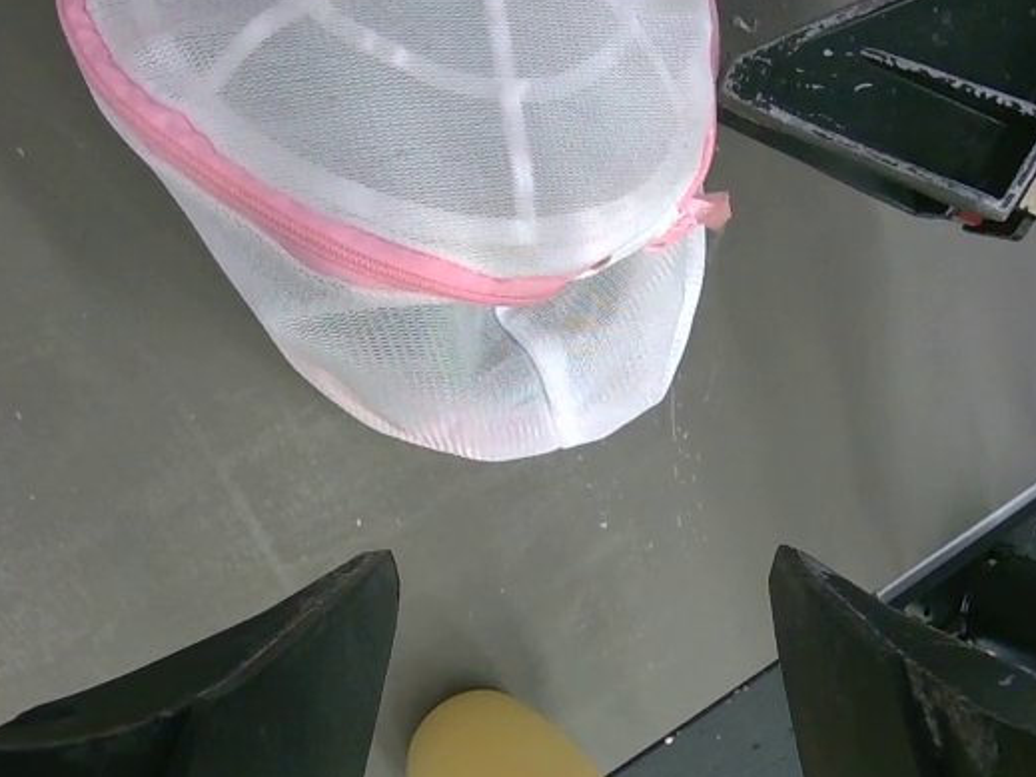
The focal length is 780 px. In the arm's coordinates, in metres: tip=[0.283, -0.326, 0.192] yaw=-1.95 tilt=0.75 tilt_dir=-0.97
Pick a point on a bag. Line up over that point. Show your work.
Bag: at (442, 186)
Going straight down, the gripper lands at: (376, 414)
Gap right in the image ~ -0.008 m (as if seen from straight overhead; perspective puts the point's pixel right of the landing spot)
Gap up in the image ~ 0.073 m
Image right, in the arm's axes = (cos(yaw), sin(yaw)) = (cos(-1.95), sin(-1.95)) = (-0.370, -0.929)
Image up, in the arm's axes = (-sin(yaw), cos(yaw)) = (0.929, -0.370)
Move = gap right * image right + gap up * image up = -0.008 * (-0.370, -0.929) + 0.073 * (0.929, -0.370) = (0.071, -0.020) m
Goal = tip + move = (0.283, -0.326) + (0.071, -0.020) = (0.354, -0.346) m
Length of the move = sqrt(0.071**2 + (-0.020)**2) = 0.074 m
Lined up before moving (within 0.02 m)? 0.074 >= 0.02, so no
